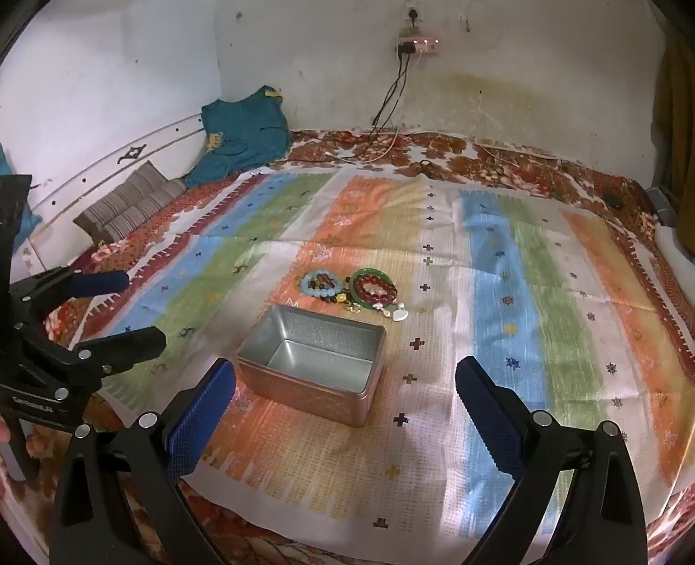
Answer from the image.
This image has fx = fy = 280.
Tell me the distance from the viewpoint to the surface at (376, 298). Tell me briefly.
Depth: 38.8 centimetres.
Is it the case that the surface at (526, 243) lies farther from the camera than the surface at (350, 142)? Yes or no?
no
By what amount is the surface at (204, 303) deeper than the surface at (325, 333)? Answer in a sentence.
The surface at (204, 303) is 8.7 centimetres farther back.
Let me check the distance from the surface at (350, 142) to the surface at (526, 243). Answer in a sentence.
The distance is about 76.9 centimetres.
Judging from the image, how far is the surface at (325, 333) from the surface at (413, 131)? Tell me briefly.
Estimated: 97.7 centimetres.
